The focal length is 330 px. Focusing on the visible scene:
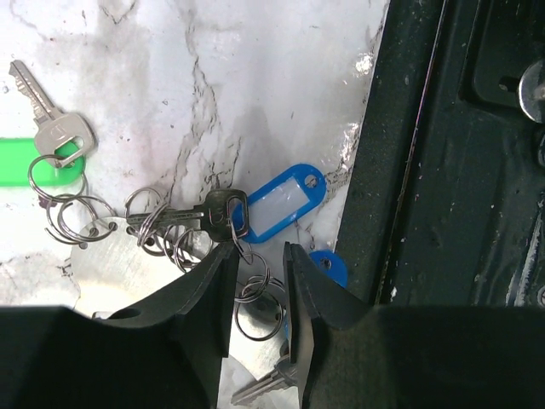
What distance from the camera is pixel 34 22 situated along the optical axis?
151 mm

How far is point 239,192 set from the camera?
15.2 cm

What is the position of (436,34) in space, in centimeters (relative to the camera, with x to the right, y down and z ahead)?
(7.7, -8.3, 15.8)

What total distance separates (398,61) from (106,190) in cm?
15.1

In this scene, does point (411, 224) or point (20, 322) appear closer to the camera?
point (20, 322)

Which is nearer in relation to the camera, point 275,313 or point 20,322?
point 20,322

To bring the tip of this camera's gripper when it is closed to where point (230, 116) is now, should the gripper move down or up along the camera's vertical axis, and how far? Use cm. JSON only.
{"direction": "up", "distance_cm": 6.2}

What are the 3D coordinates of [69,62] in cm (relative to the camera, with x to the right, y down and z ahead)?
(-9.5, -6.7, 15.2)

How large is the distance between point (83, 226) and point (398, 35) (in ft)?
0.575

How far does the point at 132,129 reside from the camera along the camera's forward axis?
0.155 meters

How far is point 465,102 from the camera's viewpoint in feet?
0.516

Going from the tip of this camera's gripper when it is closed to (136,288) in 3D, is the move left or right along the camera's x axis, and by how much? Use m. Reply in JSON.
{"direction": "left", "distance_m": 0.061}

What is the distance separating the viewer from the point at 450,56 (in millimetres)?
156

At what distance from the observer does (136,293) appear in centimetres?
16.1

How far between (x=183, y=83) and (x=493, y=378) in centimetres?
15.7

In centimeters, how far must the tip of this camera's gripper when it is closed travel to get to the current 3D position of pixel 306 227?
2.6

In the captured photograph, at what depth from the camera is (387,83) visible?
15.8 centimetres

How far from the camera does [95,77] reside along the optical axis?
153 millimetres

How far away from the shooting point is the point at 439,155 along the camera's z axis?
160mm

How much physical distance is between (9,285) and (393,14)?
0.225m

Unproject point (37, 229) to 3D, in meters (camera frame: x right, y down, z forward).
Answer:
(-0.114, 0.010, 0.158)

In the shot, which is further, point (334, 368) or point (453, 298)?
point (453, 298)

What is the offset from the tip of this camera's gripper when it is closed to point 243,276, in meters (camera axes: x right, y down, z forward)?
(-0.008, 0.014, 0.011)

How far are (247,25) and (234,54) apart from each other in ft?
0.047

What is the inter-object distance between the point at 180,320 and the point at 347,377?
36 mm
